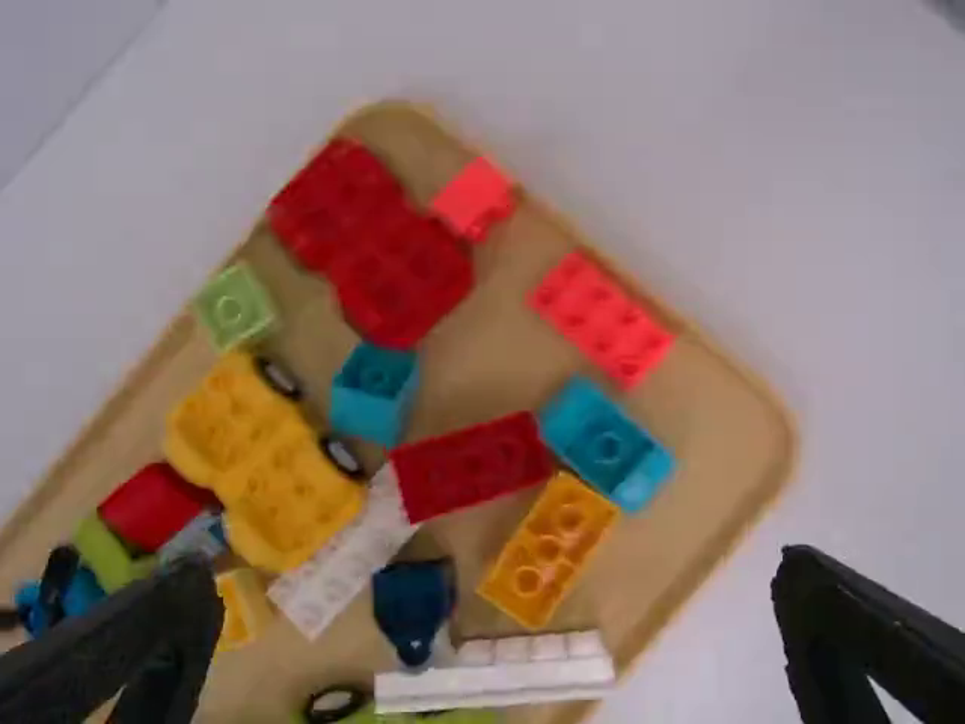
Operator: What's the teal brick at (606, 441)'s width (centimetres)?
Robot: Approximately 3.3cm.
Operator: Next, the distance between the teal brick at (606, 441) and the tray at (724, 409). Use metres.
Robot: Just about 0.062m.
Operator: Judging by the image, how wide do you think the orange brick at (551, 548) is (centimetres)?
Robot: Approximately 3.3cm.
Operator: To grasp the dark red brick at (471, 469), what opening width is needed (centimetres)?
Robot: About 3.2cm, judging by the image.
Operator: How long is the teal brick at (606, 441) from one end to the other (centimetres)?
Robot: Approximately 6.0cm.
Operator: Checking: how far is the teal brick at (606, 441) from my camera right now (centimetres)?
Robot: Roughly 25.8cm.
